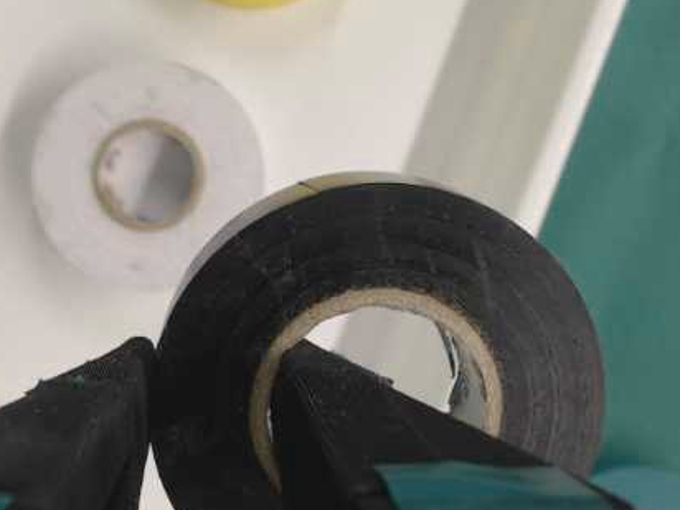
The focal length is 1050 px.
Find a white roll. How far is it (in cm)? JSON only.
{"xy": [147, 159], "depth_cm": 35.1}
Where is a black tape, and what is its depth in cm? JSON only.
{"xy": [291, 255], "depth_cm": 14.6}
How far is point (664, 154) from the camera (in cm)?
36.6
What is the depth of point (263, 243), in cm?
14.6
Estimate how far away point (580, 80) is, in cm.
32.2
